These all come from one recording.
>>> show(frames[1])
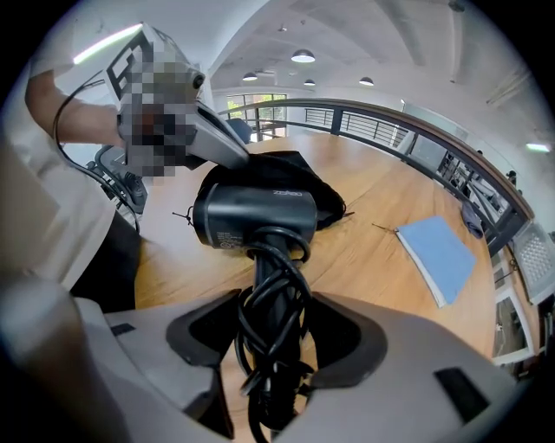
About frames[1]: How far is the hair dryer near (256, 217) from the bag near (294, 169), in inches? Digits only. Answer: 2.9
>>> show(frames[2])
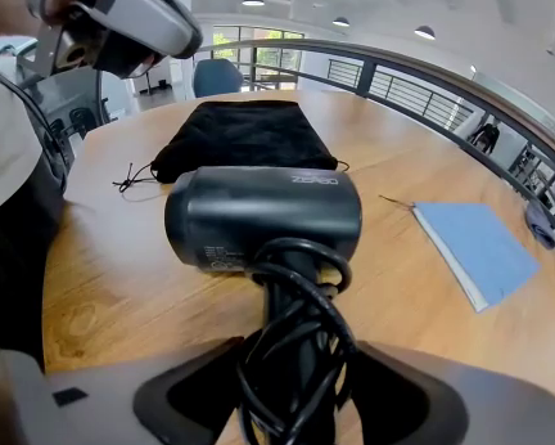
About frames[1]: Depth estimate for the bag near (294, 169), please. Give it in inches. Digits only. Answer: 5.5
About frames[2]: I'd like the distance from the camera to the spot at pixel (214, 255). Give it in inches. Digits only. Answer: 4.9
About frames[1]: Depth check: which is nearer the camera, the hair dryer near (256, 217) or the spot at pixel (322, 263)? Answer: hair dryer near (256, 217)
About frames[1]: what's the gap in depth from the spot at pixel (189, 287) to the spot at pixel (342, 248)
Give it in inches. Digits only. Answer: 1.3
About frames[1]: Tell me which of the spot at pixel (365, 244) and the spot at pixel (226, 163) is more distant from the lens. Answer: spot at pixel (365, 244)
